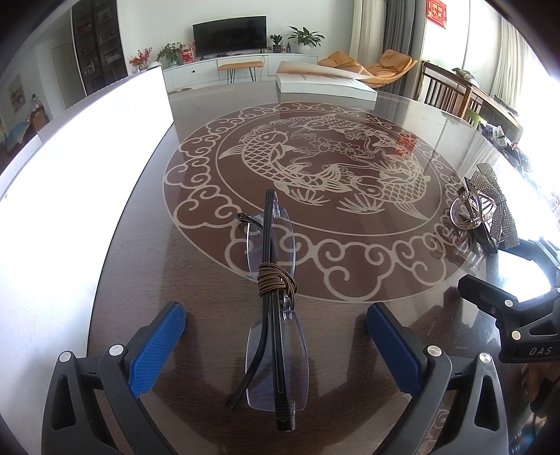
1. Of the surface at (161, 293) and the surface at (239, 230), which one is farther from the camera?
1) the surface at (161, 293)
2) the surface at (239, 230)
2
2. Is distance camera to the surface at (143, 81) smaller than 300 mm?
1) Yes
2) No
1
3. How far does the surface at (344, 398) lie from the point of view of this shot?
1) 49 mm
2) 150 mm
3) 86 mm
3
4. Compute the depth of the surface at (332, 84) in camera coordinates.
1) 200 mm
2) 330 mm
2
5. Could you estimate how far the surface at (196, 94) is from the camera?
1) 138 mm
2) 368 mm
3) 84 mm
4) 225 mm
2
6. Depth to the surface at (88, 250), please.
1) 112 mm
2) 246 mm
3) 166 mm
1
7. What's the spatial distance between the surface at (143, 81) and the surface at (239, 230)?
1) 219 mm
2) 331 mm
3) 145 mm
4) 501 mm
1
